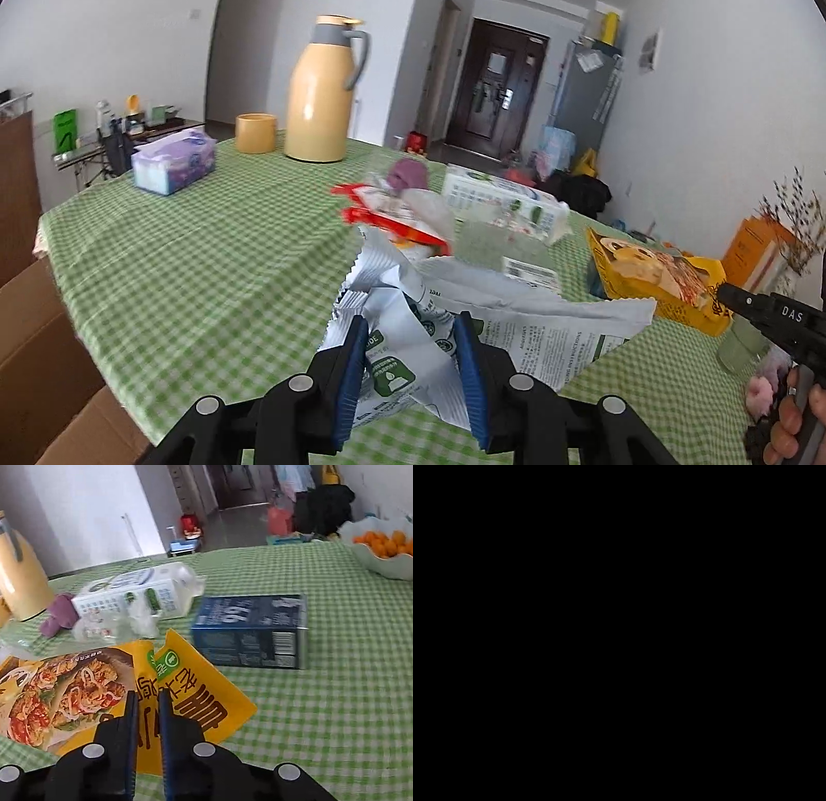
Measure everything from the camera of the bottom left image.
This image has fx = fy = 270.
Measured from the camera, the surface at (10,541) is 53.8 centimetres away.
Measured from the camera, the dark blue carton seen at (253,630) is 28.7 centimetres away.
The vector from the yellow snack bag seen at (71,696) to the dark blue carton seen at (253,630) has a length of 19.9 centimetres.
The estimated depth of the surface at (271,492) from the camera is 421.3 centimetres.
Subtracting the depth of the surface at (32,724) from that of the surface at (63,535) gives 304.1 centimetres.
Along the camera's viewing axis, the yellow snack bag seen at (71,696) is 13.5 centimetres out.
The surface at (252,510) and the surface at (333,706) differ in depth, and the closer of them is the surface at (333,706).
In camera coordinates, the surface at (334,618) has a depth of 35.3 centimetres.
